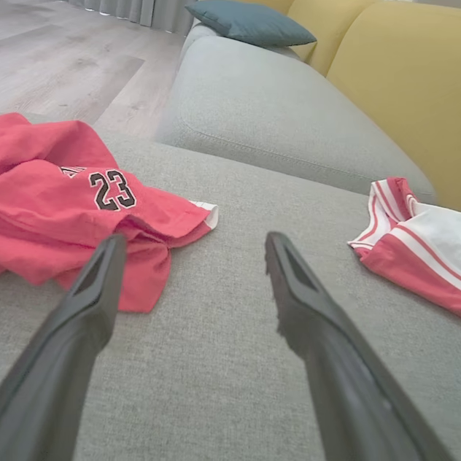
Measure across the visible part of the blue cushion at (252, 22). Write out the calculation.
Physical size ~ 65.1 cm
Edge pixels: (188, 3), (315, 42)
Apparent size = sqrt((315 - 188)**2 + (42 - 3)**2) = 133 px
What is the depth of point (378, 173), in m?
0.665
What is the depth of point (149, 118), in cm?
148.6
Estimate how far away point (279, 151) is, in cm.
64.6
